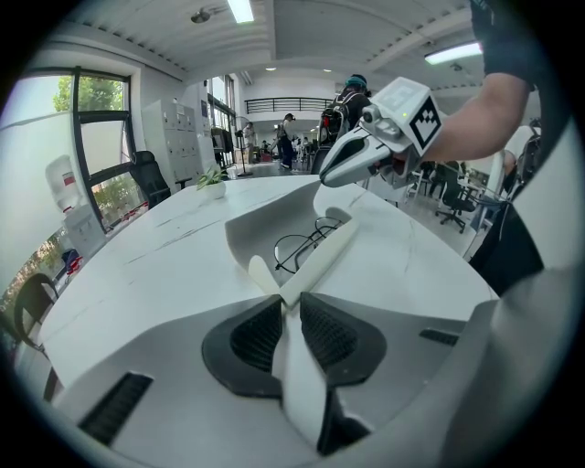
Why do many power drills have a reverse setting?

It lets the drill turn the other way, so it can remove screws or back a stuck bit out of a hole.

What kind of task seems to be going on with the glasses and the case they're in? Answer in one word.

Packing

Depth reading at the spot at pixel (328, 252)?

14.7 centimetres.

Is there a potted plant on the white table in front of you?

Yes, a small potted plant sits toward the far left side of the table.

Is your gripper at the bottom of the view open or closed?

It looks closed, or nearly so, with its fingers brought together.

